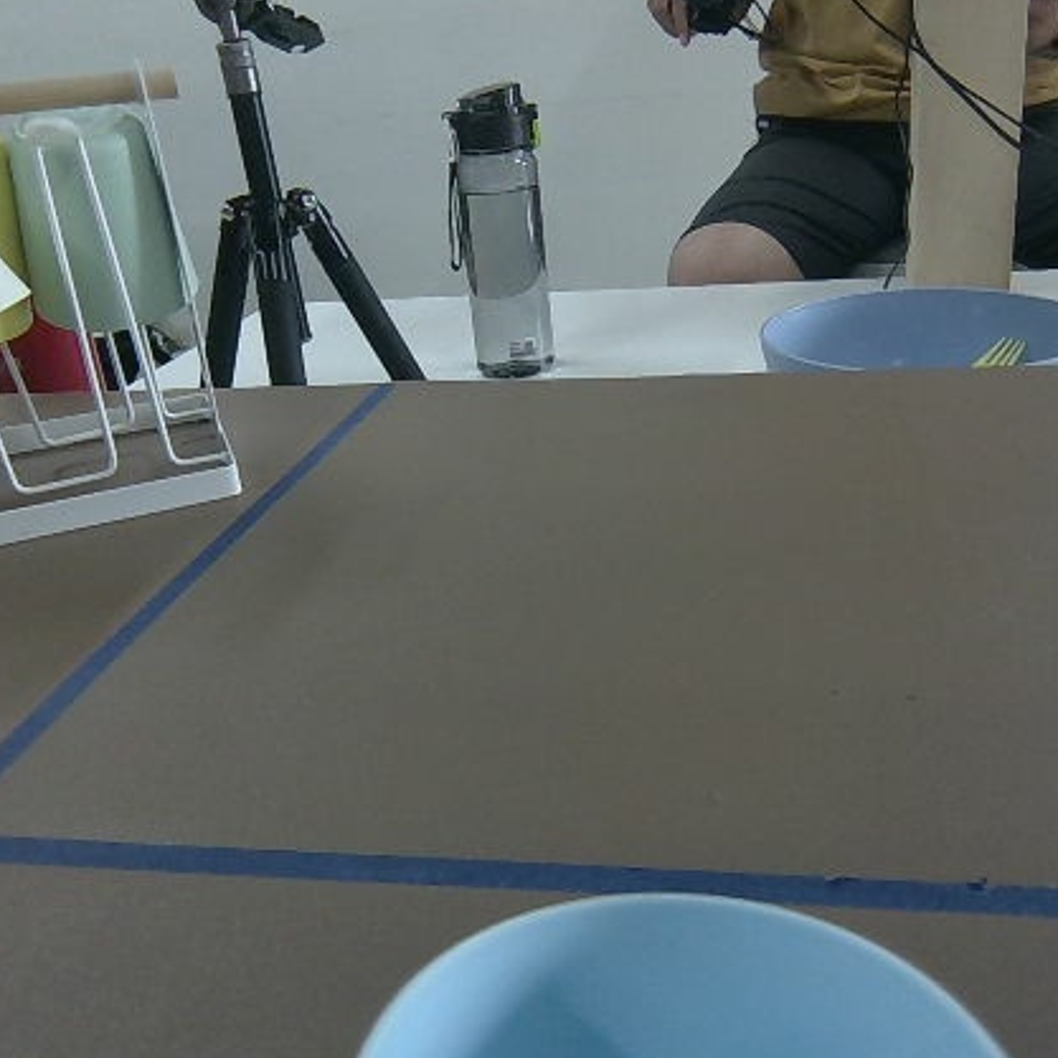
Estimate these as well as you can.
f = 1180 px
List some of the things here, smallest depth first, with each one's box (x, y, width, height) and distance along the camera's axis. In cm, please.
yellow fork: [972, 337, 56, 31]; 75.2 cm
clear water bottle: [444, 84, 109, 294]; 95.2 cm

